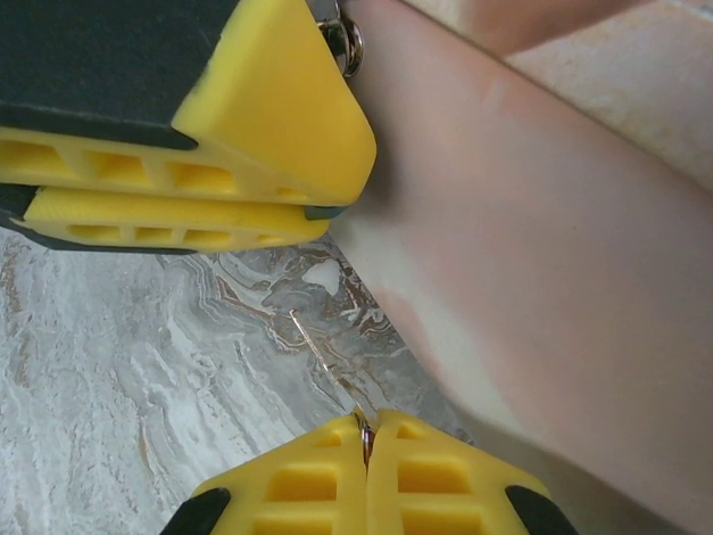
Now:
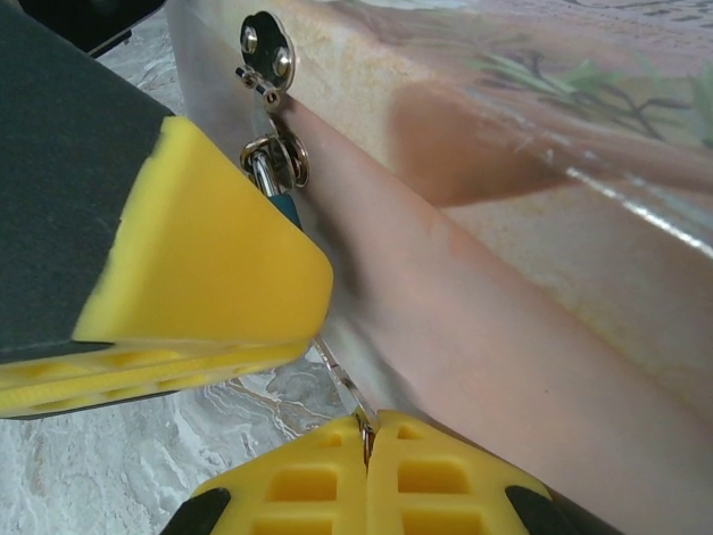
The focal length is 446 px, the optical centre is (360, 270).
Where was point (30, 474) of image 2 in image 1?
[14, 366]
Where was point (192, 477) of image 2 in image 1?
[182, 377]
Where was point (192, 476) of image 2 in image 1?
[182, 376]
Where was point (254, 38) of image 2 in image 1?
out of view
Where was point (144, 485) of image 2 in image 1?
[133, 381]
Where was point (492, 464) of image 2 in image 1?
on the gripper
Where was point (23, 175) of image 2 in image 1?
out of view
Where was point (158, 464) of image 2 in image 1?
[148, 364]
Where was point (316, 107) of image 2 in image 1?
out of view
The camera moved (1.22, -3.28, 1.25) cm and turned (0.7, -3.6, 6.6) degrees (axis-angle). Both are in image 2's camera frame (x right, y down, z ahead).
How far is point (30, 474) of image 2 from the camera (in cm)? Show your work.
Same point in image 1: (14, 366)
Lens distortion: small
Corrected for the turn = (14, 366) rotated by (-0.7, 3.6, -6.6) degrees = (69, 403)
Disparity in y = 403 − 474 = -71 px
Pixels from centre = 403 − 270 = 133 px
Depth = (focal length × move down − pixels from centre × move ahead) / disparity = (446 × (-3.28) − 133 × 1.25) / (-71) = (-1462.88 − 166.25) / (-71) = -1629.13 / (-71) = 22.9 cm
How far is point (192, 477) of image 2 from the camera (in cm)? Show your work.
Same point in image 1: (182, 377)
Lens distortion: small
Corrected for the turn = (182, 377) rotated by (-0.7, 3.6, -6.6) degrees = (227, 398)
Disparity in y = 398 − 477 = -79 px
Pixels from centre = 398 − 270 = 128 px
Depth = (focal length × move down − pixels from centre × move ahead) / disparity = (446 × (-3.28) − 128 × 1.25) / (-79) = (-1462.88 − 160) / (-79) = -1622.88 / (-79) = 20.5 cm
